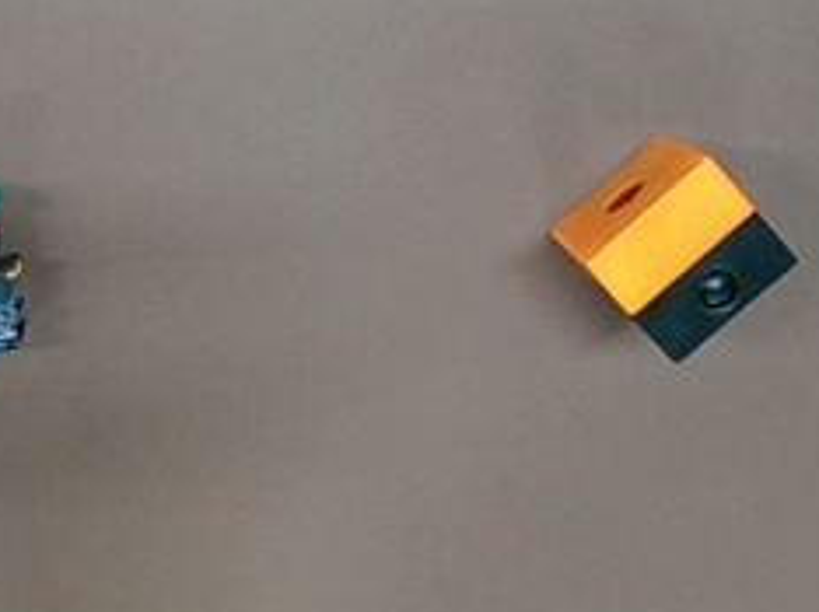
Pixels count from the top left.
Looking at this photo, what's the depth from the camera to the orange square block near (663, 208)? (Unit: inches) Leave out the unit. 23.4
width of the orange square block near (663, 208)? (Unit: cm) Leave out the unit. 7.1
